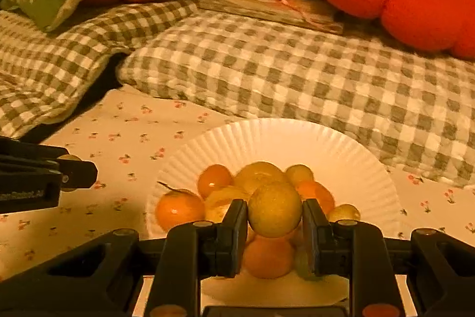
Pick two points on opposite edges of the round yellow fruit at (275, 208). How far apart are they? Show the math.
Physical span ≈ 2.1 cm
Edges: (275, 181), (275, 238)
Apparent span = 238 - 181 = 57 px
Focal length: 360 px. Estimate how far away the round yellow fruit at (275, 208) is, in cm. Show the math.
Depth = focal length · physical span / apparent span = 360 · 2.1 / 57 = 13.3 cm
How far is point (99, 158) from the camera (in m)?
0.328
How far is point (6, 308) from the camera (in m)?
0.047
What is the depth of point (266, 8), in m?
0.460
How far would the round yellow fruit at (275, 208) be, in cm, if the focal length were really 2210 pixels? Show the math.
Depth = focal length · physical span / apparent span = 2210 · 2.1 / 57 = 81.4 cm
